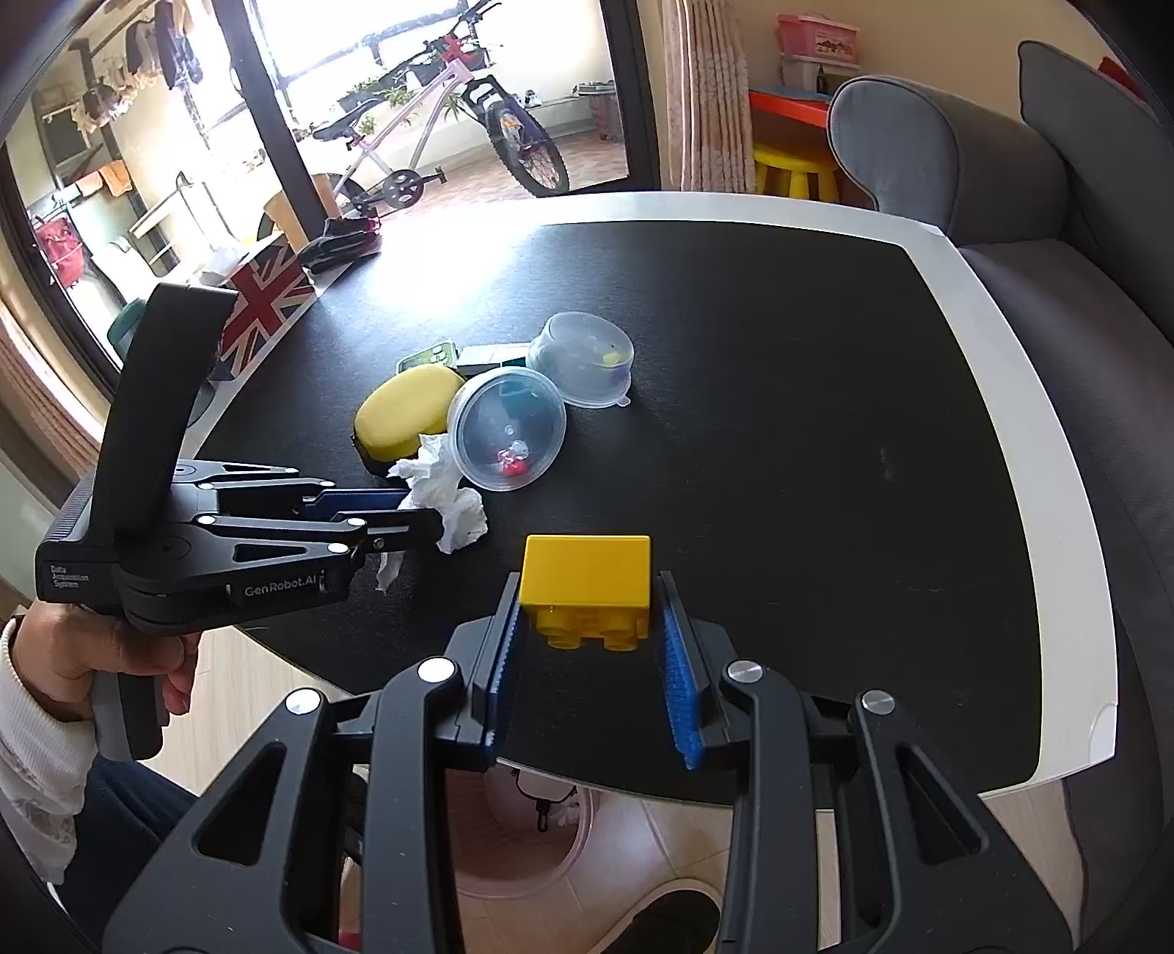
(1) Could you work out the distance between the yellow toy brick located at [585, 588] and the Union Jack box located at [275, 289]?
Solution: around 21.1 inches
(2) For my lab report, what is the width of the yellow toy brick?
Solution: around 1.2 inches
(3) Please identify which of the Union Jack box and the yellow toy brick is nearest the camera.
Solution: the yellow toy brick
